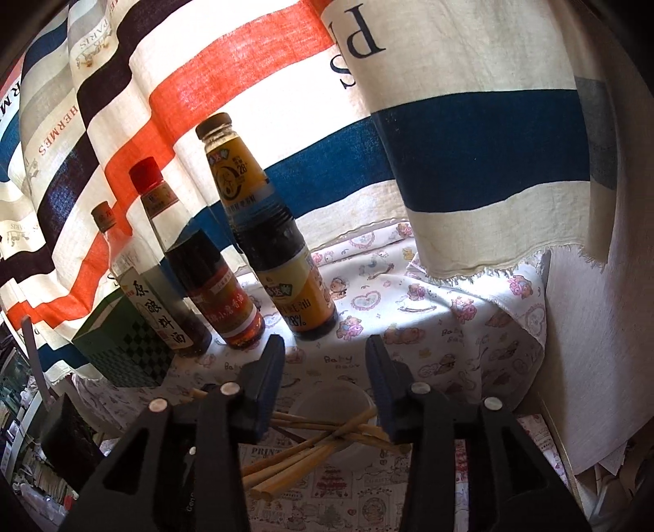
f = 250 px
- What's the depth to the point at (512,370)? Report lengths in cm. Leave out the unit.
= 28
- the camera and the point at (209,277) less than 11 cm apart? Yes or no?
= no
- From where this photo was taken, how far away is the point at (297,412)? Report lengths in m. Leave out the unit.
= 0.25
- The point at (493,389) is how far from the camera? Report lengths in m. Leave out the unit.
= 0.31
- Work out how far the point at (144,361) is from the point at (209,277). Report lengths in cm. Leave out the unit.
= 19
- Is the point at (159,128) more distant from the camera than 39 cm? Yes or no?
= no
